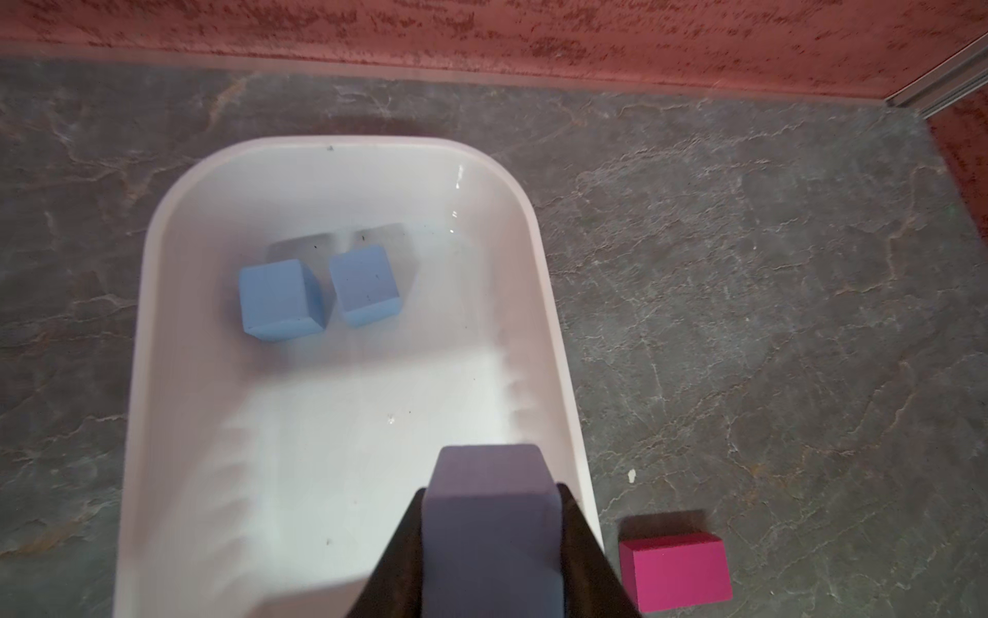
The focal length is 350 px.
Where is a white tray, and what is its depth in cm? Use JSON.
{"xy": [286, 441], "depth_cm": 18.1}
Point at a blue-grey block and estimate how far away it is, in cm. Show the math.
Position in the image: (362, 275)
Edge pixels: (336, 294), (393, 276)
Size in the image = sqrt((393 - 336)**2 + (294 - 276)**2) = 60 px
Actual size ~ 2.9 cm
Depth = focal length * actual size / size in the image = 350 * 2.9 / 60 = 16.9 cm
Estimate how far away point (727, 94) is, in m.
0.329
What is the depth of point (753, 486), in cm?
23.3
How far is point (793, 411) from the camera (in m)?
0.256
